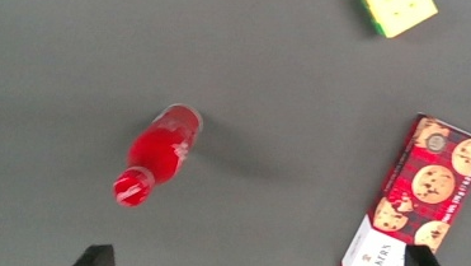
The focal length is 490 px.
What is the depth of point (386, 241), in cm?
58.2
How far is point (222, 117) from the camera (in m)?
0.589
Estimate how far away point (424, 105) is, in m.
0.587
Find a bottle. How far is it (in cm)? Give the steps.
Location: (156, 155)
Edges: (138, 137), (174, 174)
Apparent span = sqrt((174 - 138)**2 + (174 - 137)**2) = 52 px
Real span ~ 5.1 cm
Depth = focal length * real span / apparent span = 490 * 5.1 / 52 = 48.1 cm
